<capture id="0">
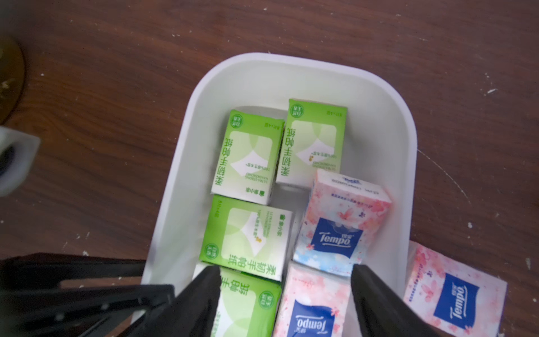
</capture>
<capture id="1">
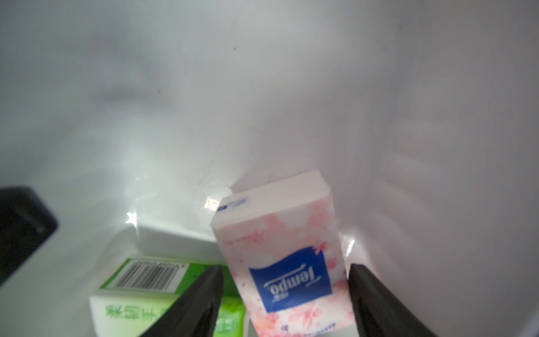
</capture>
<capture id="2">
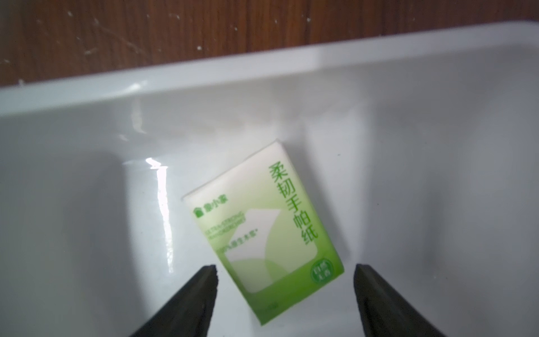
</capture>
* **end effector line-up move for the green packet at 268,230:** left: 0.7 cm and up: 2.7 cm
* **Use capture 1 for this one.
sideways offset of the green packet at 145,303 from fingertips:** left: 6.7 cm
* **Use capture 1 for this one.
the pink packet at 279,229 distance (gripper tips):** 3.1 cm
